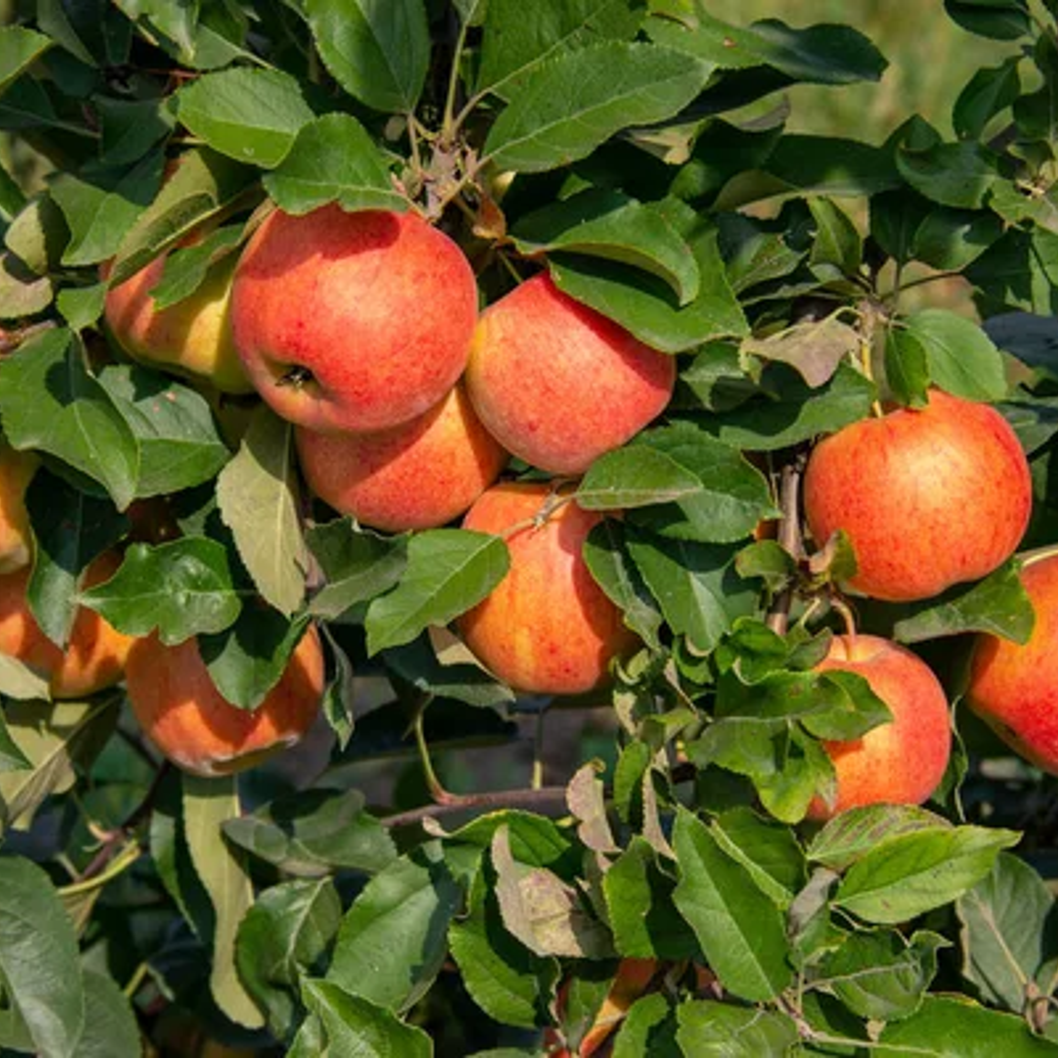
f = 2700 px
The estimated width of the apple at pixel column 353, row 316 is seven centimetres.
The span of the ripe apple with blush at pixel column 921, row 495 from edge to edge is seven centimetres.
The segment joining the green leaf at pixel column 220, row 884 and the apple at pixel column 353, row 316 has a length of twenty-nine centimetres.
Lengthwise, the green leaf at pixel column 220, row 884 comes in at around nine centimetres.
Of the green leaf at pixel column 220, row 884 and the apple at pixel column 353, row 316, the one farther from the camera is the green leaf.
